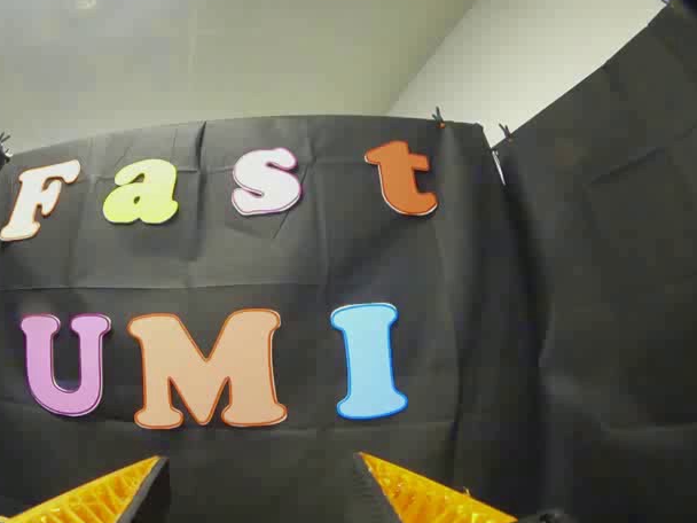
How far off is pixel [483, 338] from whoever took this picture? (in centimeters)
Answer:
Approximately 89.6 cm.
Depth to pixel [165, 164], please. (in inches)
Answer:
I'd say 39.2 in.
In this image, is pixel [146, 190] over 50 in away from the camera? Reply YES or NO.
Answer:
NO.
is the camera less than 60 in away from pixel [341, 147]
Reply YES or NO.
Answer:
YES.
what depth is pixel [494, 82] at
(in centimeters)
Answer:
Estimated at 145.4 cm.
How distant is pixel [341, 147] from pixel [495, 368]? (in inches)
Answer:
Close to 31.8 in.
